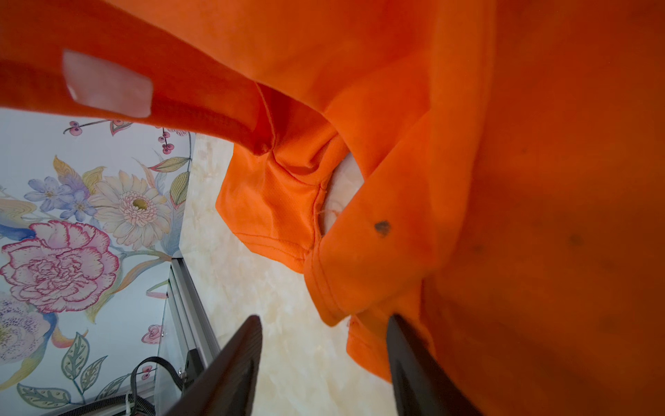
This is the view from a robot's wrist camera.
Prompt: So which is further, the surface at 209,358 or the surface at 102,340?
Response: the surface at 102,340

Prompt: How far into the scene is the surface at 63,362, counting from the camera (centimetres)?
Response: 41.5 centimeters

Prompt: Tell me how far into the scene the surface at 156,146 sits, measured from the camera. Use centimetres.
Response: 41.3 centimeters

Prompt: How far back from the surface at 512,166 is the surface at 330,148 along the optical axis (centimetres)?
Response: 6.0 centimeters

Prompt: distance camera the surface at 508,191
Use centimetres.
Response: 7.7 centimeters

